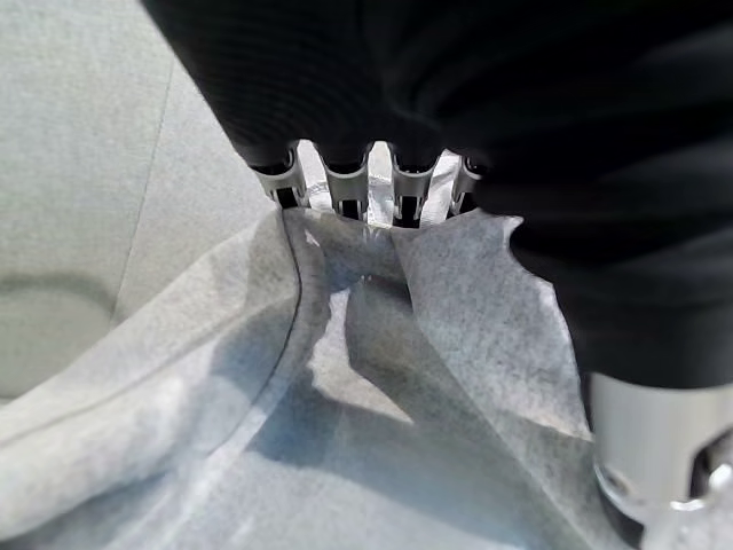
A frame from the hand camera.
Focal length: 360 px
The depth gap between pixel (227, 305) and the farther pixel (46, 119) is 7 cm.
